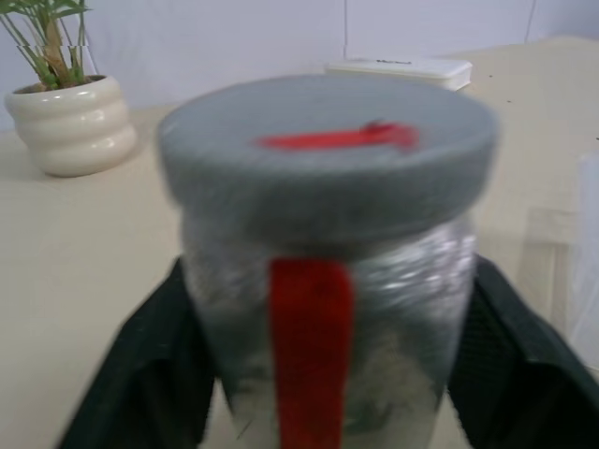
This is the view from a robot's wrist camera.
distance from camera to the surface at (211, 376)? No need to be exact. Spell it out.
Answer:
three inches
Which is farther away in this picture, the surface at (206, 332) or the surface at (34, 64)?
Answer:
the surface at (34, 64)
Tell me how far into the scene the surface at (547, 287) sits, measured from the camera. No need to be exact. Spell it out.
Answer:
seven inches
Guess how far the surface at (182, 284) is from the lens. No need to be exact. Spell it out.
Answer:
three inches
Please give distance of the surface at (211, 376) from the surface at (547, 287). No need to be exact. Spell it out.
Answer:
seven inches
